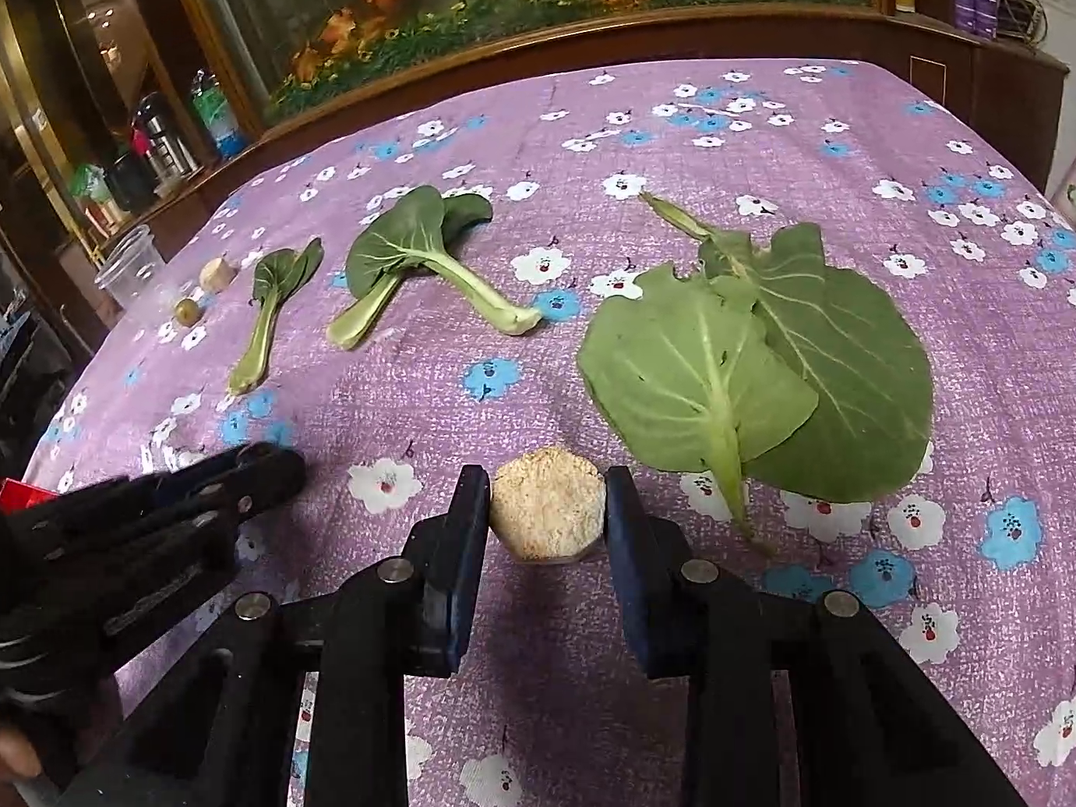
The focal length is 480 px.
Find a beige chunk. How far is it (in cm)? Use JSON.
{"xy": [548, 493], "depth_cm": 11.2}
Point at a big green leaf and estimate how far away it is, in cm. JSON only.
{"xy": [679, 367], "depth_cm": 15.1}
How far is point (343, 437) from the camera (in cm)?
18.2
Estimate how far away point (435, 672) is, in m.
0.066
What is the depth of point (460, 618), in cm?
7.4
